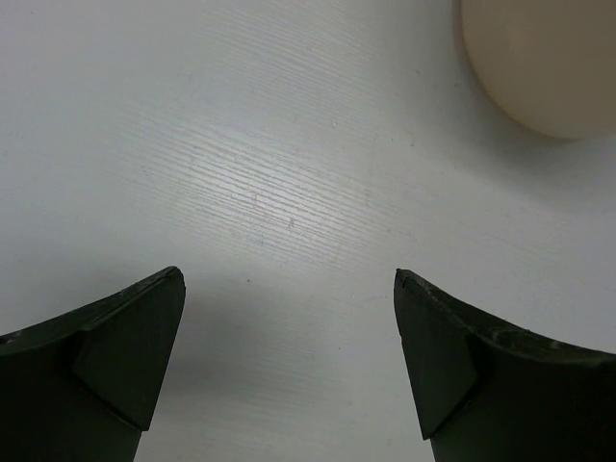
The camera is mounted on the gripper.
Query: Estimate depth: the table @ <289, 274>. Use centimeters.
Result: 27.9cm
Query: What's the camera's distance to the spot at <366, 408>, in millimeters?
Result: 294mm
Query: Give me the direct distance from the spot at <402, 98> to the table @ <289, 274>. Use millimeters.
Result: 168mm
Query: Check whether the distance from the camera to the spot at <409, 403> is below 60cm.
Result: yep
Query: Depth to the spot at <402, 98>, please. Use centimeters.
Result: 30.3cm
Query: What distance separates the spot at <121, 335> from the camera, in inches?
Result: 3.9in
